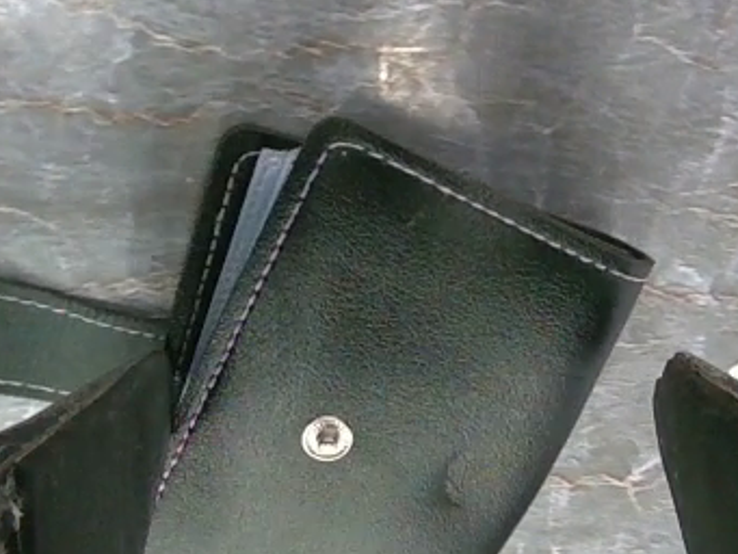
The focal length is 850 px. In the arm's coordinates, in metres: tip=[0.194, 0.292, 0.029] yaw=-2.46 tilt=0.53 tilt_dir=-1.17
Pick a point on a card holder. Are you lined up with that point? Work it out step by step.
Card holder: pixel (397, 332)
Where the gripper would land: (412, 375)
Gap right in the image ≈ -0.003 m
Gap up in the image ≈ 0.010 m
Image right, in the arm's axes = (cos(yaw), sin(yaw)) = (cos(-2.46), sin(-2.46)) = (-0.777, -0.630)
Image up, in the arm's axes = (-sin(yaw), cos(yaw)) = (0.630, -0.777)
Move = gap right × image right + gap up × image up = -0.003 × (-0.777, -0.630) + 0.010 × (0.630, -0.777) = (0.009, -0.006) m
New position = tip + move = (0.194, 0.292) + (0.009, -0.006) = (0.203, 0.286) m
Distance to move = √(0.009² + (-0.006)²) = 0.011 m
Lined up (within 0.02 m)? 0.011 < 0.02, so yes
